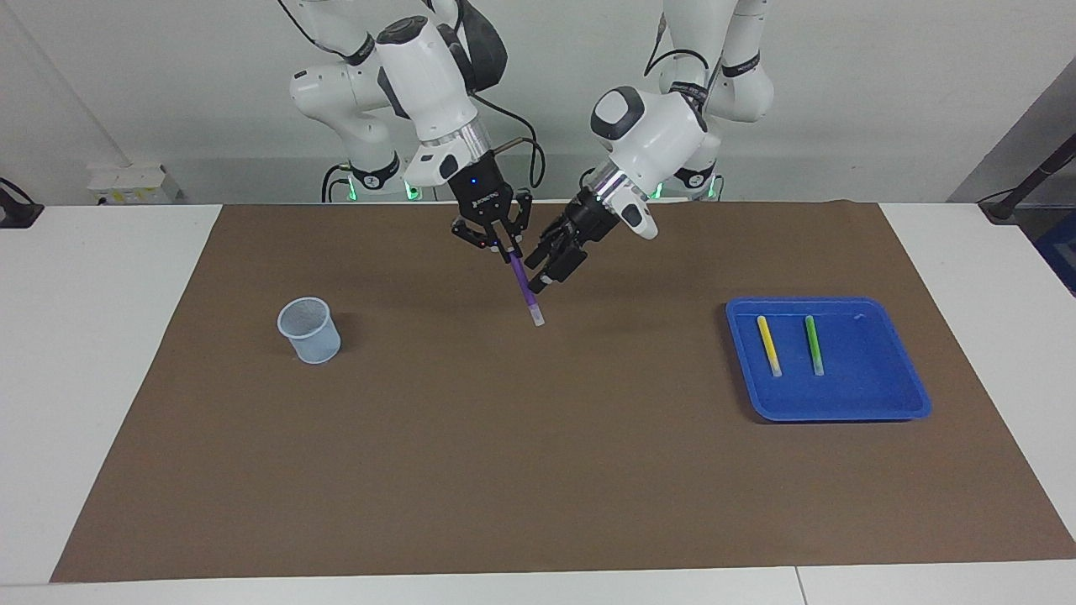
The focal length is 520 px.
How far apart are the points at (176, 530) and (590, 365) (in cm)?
73.3
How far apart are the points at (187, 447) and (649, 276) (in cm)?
92.8
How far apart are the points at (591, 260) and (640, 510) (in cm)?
53.2
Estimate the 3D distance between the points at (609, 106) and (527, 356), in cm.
47.7
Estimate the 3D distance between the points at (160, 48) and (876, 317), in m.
2.028
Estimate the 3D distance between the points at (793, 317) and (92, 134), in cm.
220.9
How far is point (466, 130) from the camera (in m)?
0.664
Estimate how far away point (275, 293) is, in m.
1.077
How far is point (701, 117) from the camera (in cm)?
70.2
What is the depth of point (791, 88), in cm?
173.9
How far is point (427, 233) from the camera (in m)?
1.181
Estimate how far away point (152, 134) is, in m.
1.758
